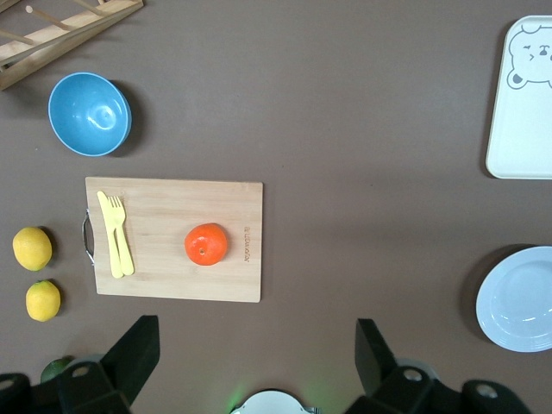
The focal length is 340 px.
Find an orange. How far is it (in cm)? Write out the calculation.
Position in the image: (205, 243)
Opposite edges: (185, 251), (226, 238)
Size in pixels = √((226 − 185)² + (251 − 238)²) = 43 px
Actual size ≈ 7.3 cm
Distance = focal length × actual size / size in pixels = 340 × 7.3 / 43 = 57.7 cm
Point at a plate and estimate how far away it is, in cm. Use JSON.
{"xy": [514, 297], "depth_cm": 65.3}
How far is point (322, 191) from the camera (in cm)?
62.2
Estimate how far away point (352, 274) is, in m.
0.657
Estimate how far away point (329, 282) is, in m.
0.661
